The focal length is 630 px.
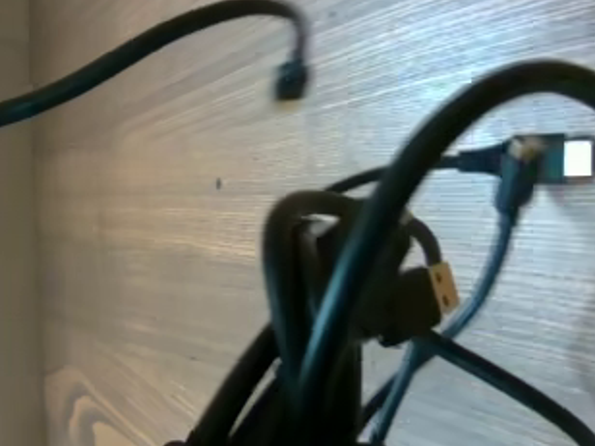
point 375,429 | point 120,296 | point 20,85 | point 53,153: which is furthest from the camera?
point 20,85

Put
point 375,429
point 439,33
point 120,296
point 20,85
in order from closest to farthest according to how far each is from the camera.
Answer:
point 439,33
point 375,429
point 120,296
point 20,85

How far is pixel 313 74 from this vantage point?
15.41 inches

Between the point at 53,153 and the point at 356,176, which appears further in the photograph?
the point at 53,153

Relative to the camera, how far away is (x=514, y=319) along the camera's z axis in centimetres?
28.5

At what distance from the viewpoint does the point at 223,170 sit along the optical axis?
0.48 meters

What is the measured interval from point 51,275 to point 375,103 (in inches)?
24.87

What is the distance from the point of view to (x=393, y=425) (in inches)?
13.63

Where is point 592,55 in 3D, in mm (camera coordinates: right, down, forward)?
(118, -67, 255)

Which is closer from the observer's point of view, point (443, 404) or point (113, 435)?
point (443, 404)

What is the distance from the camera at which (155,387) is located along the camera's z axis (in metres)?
0.59

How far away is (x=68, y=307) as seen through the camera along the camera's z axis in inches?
31.15

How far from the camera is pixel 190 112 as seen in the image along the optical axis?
517 millimetres

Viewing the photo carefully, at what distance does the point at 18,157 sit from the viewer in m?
0.88

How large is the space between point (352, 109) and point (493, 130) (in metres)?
0.10

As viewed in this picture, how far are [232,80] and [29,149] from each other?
0.54 metres

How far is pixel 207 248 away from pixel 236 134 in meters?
0.10

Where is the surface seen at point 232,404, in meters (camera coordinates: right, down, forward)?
(-0.010, 0.028, 0.096)

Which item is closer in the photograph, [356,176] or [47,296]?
[356,176]

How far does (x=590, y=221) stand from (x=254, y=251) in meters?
0.25

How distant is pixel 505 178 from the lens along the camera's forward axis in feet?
0.91

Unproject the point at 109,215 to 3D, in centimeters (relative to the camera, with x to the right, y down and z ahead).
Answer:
(-20.2, -0.8, 66.5)

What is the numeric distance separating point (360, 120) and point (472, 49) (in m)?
0.08
